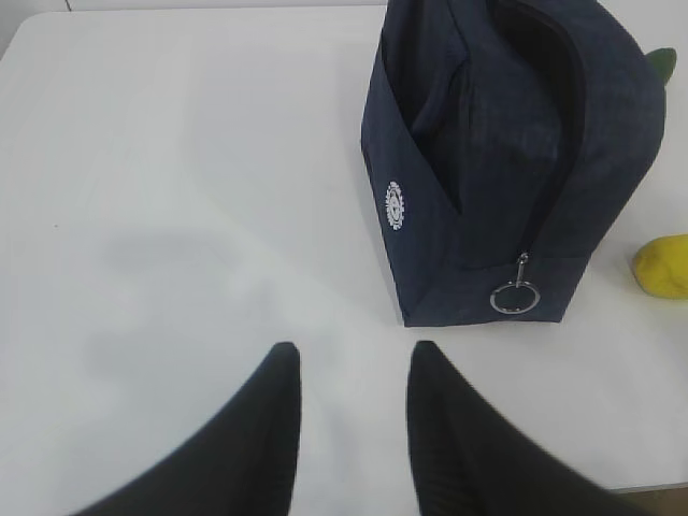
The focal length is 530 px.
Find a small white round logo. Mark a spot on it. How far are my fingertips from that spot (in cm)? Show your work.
Where the fingertips would meet: at (353, 380), depth ≈ 12.0 cm
Small white round logo: at (393, 203), depth ≈ 36.1 cm
Forward = object depth - fingertip depth = 36.1 - 12.0 = 24.1 cm
Right of the fingertips ≈ 3.2 cm
Down from the fingertips ≈ -5.7 cm
Straight-line distance = √(forward² + right² + down²) = √(24.1² + 3.2² + (-5.7)²) = 25.0 cm
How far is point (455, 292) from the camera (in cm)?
32.7
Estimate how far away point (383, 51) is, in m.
0.369
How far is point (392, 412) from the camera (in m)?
0.336
